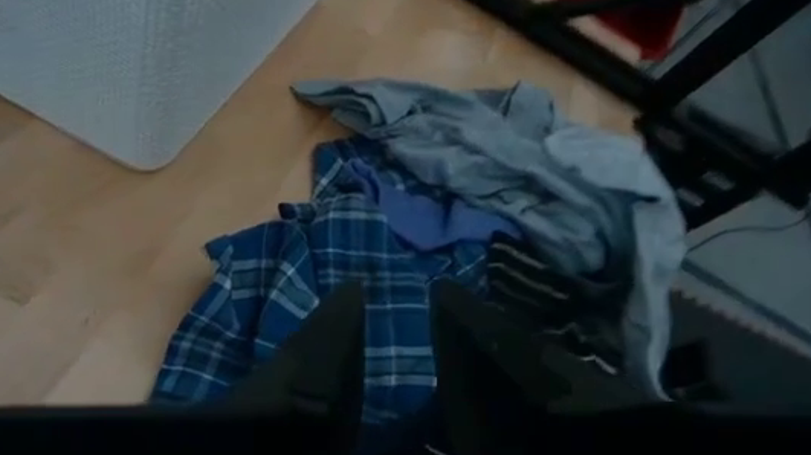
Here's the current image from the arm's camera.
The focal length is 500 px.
sideways move to the cloth located at (x=536, y=167) ... 13.5 centimeters to the right.
distance from fingertips to the plaid ... 20.0 centimeters.
fingertips to the small purple garment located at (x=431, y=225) ... 26.9 centimeters.
TCP approach offset of the cloth located at (x=536, y=167) ... 29.2 centimeters.
